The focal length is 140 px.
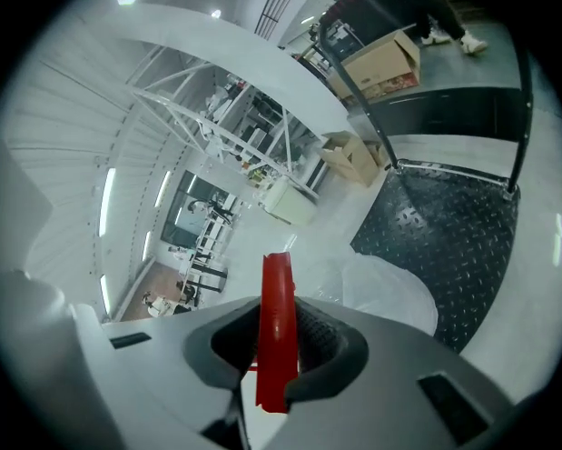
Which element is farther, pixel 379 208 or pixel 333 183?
pixel 333 183

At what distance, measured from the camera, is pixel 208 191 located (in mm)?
5322

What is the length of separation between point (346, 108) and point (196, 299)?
666.8 centimetres

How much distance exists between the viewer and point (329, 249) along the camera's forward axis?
3.089ft

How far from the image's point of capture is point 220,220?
14.554 ft

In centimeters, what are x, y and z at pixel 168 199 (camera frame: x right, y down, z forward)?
(-470.0, -110.1, 477.4)

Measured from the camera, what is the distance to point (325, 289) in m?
0.81

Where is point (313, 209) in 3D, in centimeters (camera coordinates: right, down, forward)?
(29.5, -14.0, 121.8)

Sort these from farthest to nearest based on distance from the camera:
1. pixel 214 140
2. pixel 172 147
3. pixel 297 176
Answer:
pixel 172 147 > pixel 297 176 > pixel 214 140

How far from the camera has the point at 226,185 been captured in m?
5.33

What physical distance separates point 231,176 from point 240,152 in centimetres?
461.5

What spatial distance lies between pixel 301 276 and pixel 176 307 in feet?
10.06

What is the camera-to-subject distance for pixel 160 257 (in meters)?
5.16

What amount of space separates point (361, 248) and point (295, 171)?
103.3cm

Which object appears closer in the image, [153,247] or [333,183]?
[333,183]

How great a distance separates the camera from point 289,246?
1359mm

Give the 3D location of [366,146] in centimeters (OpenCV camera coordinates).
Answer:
(57.9, -53.7, 78.2)

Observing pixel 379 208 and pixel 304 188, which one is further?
pixel 304 188

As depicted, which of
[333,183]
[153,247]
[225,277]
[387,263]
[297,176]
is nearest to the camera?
[387,263]

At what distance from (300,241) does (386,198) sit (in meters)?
0.81

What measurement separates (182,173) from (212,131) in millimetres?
5347

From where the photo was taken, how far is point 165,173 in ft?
12.39

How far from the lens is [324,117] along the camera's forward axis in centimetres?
84.8
